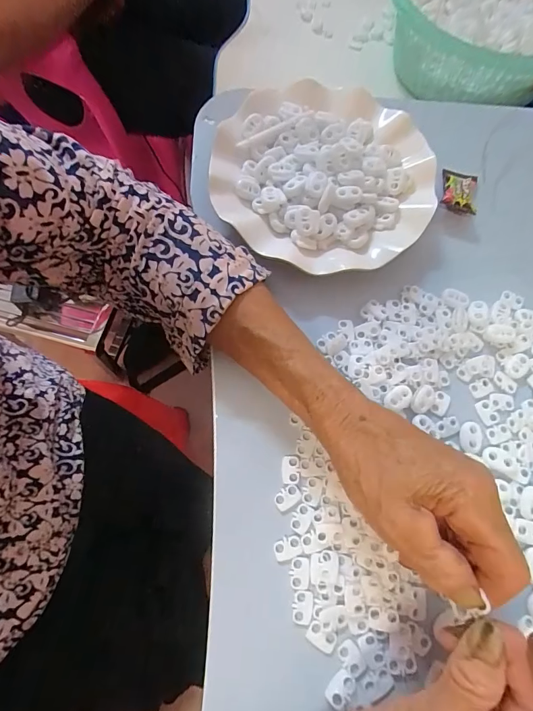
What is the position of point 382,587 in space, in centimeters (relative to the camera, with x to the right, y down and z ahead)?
(7.3, 14.6, 24.0)

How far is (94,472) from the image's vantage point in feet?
1.266

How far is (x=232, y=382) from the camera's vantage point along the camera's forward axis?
278 mm

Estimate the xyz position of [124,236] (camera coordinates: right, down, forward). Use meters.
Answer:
(-0.095, -0.080, 0.257)

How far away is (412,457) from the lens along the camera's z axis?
19.3cm

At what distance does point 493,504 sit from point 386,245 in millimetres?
201

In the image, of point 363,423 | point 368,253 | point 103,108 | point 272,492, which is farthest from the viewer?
point 103,108

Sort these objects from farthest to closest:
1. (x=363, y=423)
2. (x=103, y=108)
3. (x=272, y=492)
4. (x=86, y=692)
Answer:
(x=103, y=108) > (x=86, y=692) > (x=272, y=492) > (x=363, y=423)

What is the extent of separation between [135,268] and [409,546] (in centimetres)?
23.1

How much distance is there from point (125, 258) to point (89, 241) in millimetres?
24

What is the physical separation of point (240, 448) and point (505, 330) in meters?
0.224

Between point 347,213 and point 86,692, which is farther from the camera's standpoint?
point 86,692

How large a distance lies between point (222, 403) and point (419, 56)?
460mm

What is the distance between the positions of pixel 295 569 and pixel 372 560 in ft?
0.163

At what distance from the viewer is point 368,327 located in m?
0.298

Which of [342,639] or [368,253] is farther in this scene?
[368,253]

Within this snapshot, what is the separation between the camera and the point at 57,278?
0.268 metres

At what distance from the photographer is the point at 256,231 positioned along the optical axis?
0.299 m

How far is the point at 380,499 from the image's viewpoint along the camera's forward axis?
0.619ft

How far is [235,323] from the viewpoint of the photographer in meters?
0.244

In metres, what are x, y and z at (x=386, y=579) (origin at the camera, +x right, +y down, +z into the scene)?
(0.075, 0.141, 0.242)

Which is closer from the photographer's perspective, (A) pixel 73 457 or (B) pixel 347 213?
(B) pixel 347 213

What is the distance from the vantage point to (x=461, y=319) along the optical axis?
0.305 metres
